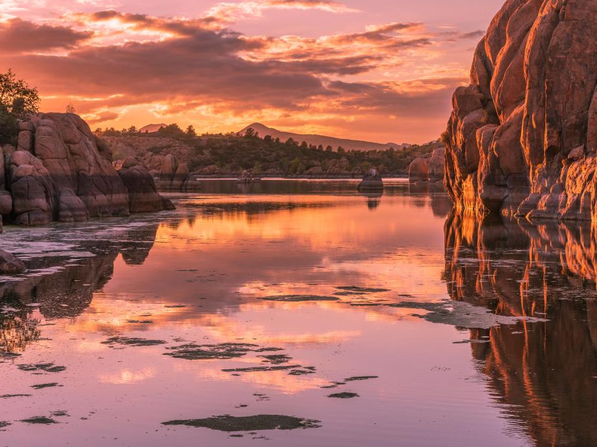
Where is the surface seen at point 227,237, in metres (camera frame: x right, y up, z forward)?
(-3.31, -0.66, 35.71)

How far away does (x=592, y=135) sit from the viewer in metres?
43.6

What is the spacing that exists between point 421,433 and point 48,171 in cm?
3914

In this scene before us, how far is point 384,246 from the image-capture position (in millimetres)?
32369

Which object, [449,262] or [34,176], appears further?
[34,176]

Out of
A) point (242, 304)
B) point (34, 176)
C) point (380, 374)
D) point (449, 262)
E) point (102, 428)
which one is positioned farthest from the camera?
point (34, 176)

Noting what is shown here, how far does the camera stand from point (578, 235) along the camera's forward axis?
34444mm

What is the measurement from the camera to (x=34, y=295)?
59.9 ft

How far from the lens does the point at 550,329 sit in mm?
14396

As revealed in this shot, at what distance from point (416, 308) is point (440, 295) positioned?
2046 mm

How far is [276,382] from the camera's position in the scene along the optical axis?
10.7 meters

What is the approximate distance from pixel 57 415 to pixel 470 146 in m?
57.0

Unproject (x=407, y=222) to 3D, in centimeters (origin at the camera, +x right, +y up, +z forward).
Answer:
(686, 6, 4804)

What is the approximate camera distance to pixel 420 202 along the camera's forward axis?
3034 inches

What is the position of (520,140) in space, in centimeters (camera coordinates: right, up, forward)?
(1505, 561, 5186)

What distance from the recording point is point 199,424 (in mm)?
8954

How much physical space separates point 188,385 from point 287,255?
58.4ft

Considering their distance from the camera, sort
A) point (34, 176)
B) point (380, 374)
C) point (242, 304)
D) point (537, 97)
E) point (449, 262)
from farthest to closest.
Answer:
point (537, 97)
point (34, 176)
point (449, 262)
point (242, 304)
point (380, 374)

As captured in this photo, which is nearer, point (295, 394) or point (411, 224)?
point (295, 394)

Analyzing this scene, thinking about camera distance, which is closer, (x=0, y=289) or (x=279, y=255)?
(x=0, y=289)

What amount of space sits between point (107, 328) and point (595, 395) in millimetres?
8722

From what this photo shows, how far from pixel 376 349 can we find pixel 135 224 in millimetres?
32617

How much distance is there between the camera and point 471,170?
6339 cm
